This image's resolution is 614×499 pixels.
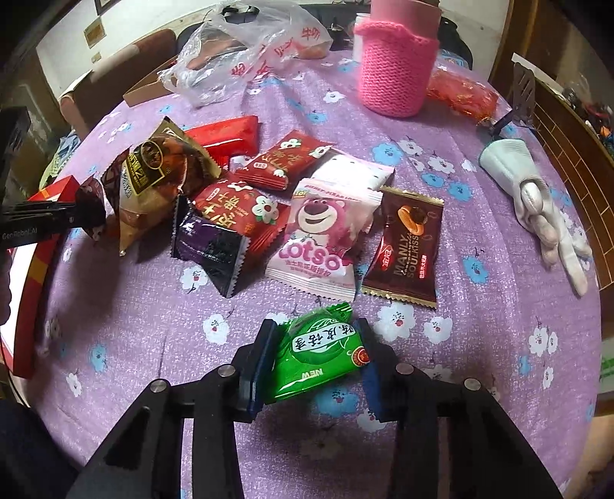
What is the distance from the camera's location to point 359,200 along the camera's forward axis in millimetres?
140

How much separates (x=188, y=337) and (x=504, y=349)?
0.684 ft

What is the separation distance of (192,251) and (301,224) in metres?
0.066

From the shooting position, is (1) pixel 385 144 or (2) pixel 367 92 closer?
(1) pixel 385 144

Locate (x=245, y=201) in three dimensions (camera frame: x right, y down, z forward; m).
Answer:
(-0.043, -0.040, 0.143)

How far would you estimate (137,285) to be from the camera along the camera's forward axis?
141 millimetres

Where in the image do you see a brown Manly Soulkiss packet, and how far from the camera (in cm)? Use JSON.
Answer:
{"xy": [406, 245], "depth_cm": 13.3}

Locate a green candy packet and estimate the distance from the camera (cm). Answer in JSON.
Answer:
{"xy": [322, 352], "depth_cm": 9.0}

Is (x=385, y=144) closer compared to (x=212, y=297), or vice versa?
(x=212, y=297)

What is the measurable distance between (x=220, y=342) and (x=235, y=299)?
2.8 cm

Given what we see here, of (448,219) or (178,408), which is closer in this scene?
(178,408)

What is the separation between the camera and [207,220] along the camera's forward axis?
12.4 centimetres

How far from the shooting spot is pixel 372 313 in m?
0.131

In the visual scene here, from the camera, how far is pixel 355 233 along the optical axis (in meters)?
0.131

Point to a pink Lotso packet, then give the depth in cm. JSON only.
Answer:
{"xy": [322, 234], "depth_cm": 12.7}

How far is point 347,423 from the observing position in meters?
0.104

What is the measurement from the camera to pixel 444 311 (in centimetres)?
12.8

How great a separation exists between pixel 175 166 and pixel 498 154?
10.88 inches

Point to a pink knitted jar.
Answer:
(395,65)

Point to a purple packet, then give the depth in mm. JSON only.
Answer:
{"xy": [211, 245], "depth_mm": 124}

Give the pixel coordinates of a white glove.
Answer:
[537, 203]

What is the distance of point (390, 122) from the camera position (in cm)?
21.2

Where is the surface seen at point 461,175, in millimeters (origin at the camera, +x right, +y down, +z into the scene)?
(139, -82, 179)
